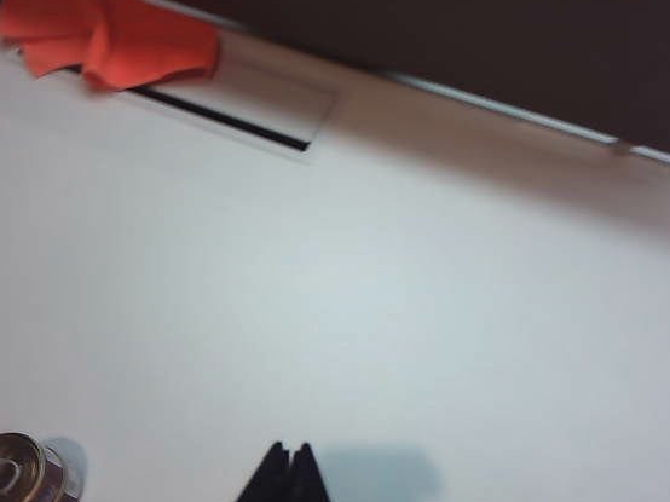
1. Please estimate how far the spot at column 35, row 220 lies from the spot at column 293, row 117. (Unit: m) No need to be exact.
0.28
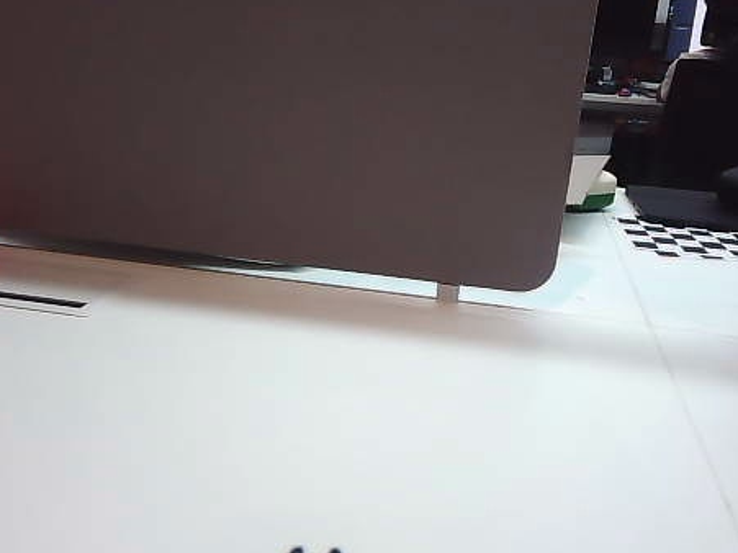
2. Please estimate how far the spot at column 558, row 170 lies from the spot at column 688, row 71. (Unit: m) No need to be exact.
2.73
